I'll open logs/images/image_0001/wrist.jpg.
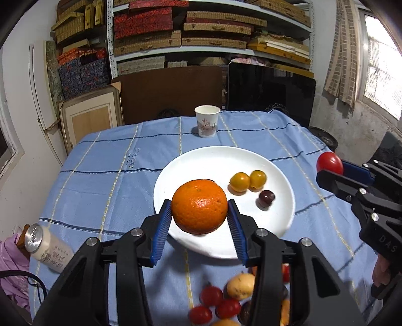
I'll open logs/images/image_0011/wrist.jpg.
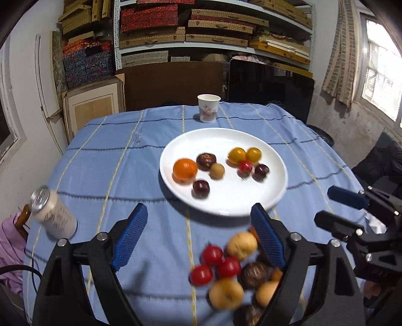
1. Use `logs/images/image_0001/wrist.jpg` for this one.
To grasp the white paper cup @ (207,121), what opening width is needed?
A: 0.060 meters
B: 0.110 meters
A
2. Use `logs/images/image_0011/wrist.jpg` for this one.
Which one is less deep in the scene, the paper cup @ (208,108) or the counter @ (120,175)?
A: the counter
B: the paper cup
A
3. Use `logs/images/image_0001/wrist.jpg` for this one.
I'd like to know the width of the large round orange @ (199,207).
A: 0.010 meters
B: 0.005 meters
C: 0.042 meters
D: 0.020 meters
C
